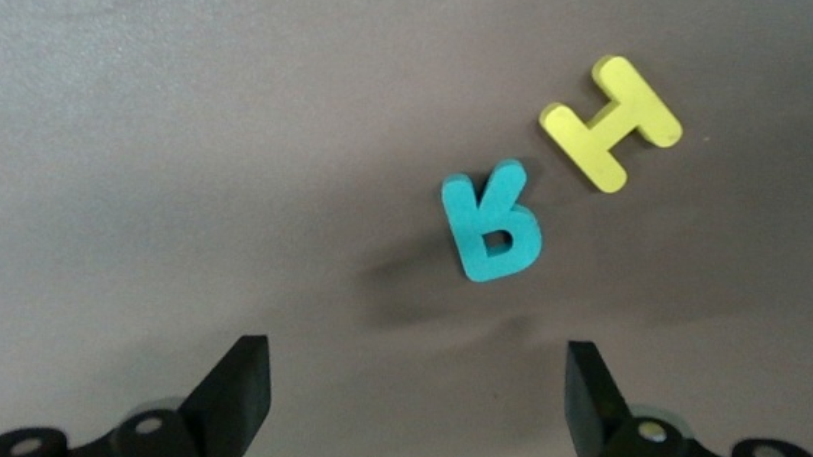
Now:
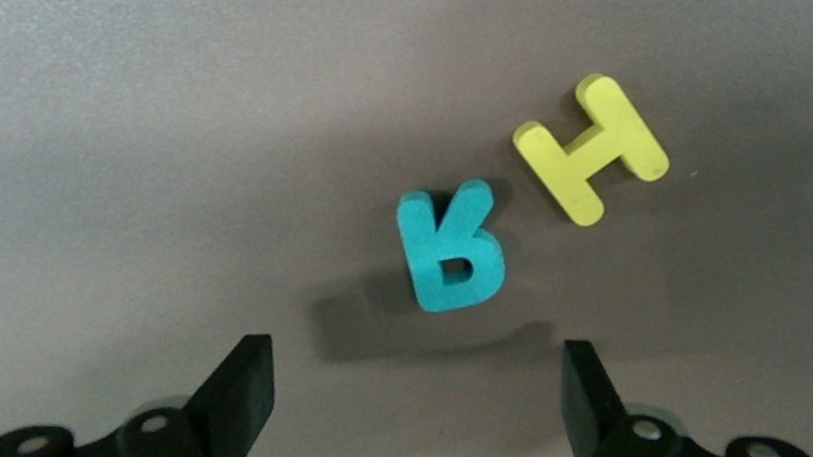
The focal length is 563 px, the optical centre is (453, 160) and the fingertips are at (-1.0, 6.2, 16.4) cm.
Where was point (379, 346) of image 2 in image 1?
[433, 316]
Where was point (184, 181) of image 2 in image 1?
[252, 181]
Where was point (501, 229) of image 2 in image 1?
[535, 202]
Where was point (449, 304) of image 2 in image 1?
[493, 273]
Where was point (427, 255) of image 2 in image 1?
[471, 230]
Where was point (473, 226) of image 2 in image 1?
[510, 201]
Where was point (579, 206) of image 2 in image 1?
[603, 174]
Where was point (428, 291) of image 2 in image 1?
[474, 263]
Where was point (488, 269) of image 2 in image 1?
[526, 239]
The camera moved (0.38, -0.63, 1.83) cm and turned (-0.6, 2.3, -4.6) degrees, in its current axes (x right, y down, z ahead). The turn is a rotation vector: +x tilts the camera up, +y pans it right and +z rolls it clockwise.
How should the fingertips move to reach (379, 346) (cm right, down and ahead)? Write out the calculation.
Same point in image 1: (433, 316)
Lens distortion: small
Without the rotation = (433, 316) rotated by (0.6, -2.3, 4.6) degrees = (398, 307)
Disparity in y = 307 - 346 = -39 px
Pixels from centre = 307 - 160 = 147 px
Depth = (focal length * move down - pixels from centre * move ahead) / disparity = (563 * (-0.63) - 147 * 1.83) / (-39) = (-354.69 - 269.01) / (-39) = -623.7 / (-39) = 16.0 cm
Right of the camera = (x - centre x) * depth / focal length = (379 - 453) * 16.0 / 563 = -2.1 cm
Down from the camera = (y - centre y) * depth / focal length = (346 - 160) * 16.0 / 563 = 5.3 cm
From the fingertips = (right, down, depth) - fingertips = (-2.1, 5.3, 16.0) - (-1.0, 6.2, 16.4) = (-1.1, -0.9, -0.4) cm
Between the fingers? yes
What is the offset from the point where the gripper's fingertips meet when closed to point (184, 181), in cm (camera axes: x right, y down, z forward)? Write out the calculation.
Same point in image 1: (252, 181)
Lens distortion: small
Without the rotation = (252, 181) rotated by (0.6, -2.3, 4.6) degrees = (225, 158)
Disparity in x = 225 - 184 = 41 px
Pixels from centre = 225 - 453 = -228 px
Depth = (focal length * move right - pixels from centre * move ahead) / disparity = (563 * 0.38 - (-228) * 1.83) / 41 = (213.94 - (-417.24)) / 41 = 631.18 / 41 = 15.4 cm
Right of the camera = (x - centre x) * depth / focal length = (184 - 453) * 15.4 / 563 = -7.4 cm
Down from the camera = (y - centre y) * depth / focal length = (181 - 160) * 15.4 / 563 = 0.6 cm
From the fingertips = (right, down, depth) - fingertips = (-7.4, 0.6, 15.4) - (-1.0, 6.2, 16.4) = (-6.4, -5.6, -1.0) cm
Between the fingers? no
